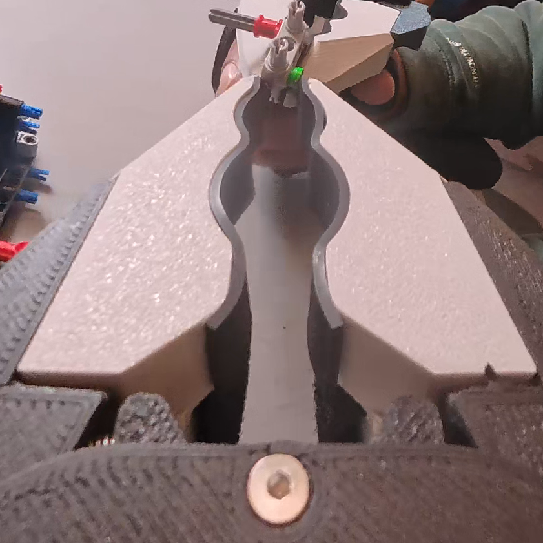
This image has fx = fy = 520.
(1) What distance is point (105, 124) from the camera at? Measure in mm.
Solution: 283 mm
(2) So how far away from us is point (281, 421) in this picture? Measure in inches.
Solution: 8.7 in
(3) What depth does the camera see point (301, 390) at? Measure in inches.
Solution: 9.1 in
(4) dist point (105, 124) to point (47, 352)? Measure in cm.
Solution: 24.0 cm
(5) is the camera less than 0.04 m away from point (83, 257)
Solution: no
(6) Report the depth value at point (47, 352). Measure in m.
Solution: 0.072 m
